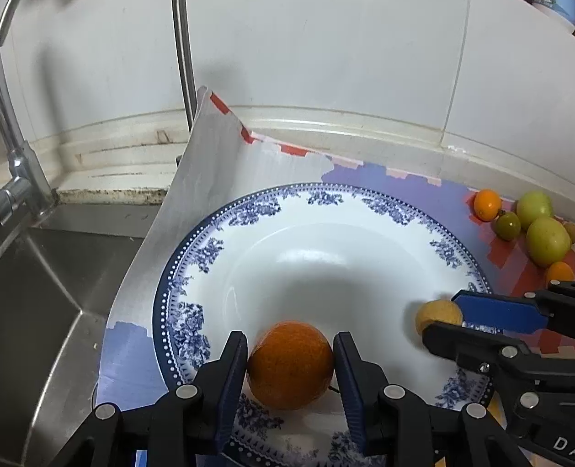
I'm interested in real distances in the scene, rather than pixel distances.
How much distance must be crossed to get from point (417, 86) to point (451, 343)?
9.25 inches

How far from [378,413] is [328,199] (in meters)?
0.185

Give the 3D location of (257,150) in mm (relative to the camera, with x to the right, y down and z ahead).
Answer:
(-28, -78, 255)

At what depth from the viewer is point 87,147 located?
0.311 metres

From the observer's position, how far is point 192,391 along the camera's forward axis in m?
0.069

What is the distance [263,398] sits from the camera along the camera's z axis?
0.338ft

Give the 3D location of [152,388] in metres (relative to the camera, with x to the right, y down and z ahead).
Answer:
(-0.076, 0.084, 0.125)

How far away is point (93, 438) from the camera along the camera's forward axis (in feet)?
0.145

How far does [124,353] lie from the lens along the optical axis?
0.144 meters

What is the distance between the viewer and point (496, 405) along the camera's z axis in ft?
0.351

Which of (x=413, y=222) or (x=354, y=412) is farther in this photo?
(x=413, y=222)

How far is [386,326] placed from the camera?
0.152m

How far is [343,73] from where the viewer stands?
0.235 metres

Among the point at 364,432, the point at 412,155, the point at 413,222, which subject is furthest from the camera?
the point at 412,155

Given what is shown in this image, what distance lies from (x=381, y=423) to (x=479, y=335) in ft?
0.218

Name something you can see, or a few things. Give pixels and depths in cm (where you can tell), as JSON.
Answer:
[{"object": "tall faucet", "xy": [183, 50], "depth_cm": 15.4}, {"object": "blue-and-white plate", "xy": [329, 214], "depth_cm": 22.2}, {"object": "tan fruit", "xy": [437, 316], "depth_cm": 12.5}, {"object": "white tiled wall", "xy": [339, 50], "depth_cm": 21.9}, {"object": "steel sink", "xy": [1, 295]}]

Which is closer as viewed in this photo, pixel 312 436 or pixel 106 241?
pixel 312 436

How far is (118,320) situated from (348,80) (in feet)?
0.921
